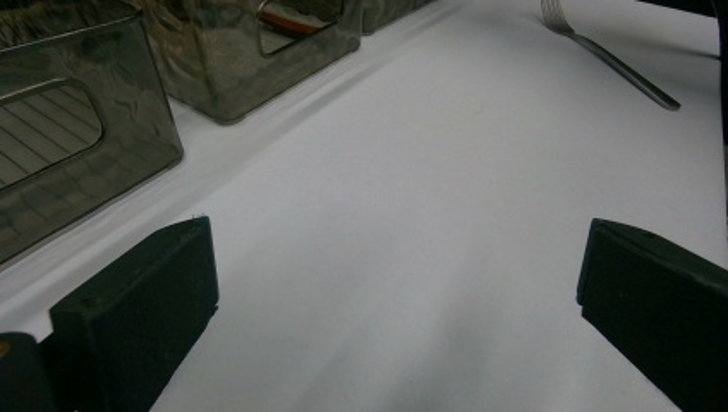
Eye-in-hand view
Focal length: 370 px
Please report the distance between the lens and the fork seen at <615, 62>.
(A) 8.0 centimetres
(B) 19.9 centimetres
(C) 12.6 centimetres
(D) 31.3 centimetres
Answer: (D) 31.3 centimetres
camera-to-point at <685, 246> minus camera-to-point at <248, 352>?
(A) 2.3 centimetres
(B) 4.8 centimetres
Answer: (B) 4.8 centimetres
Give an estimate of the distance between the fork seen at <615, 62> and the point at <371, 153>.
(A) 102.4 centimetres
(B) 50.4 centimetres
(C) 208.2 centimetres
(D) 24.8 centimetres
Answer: (D) 24.8 centimetres
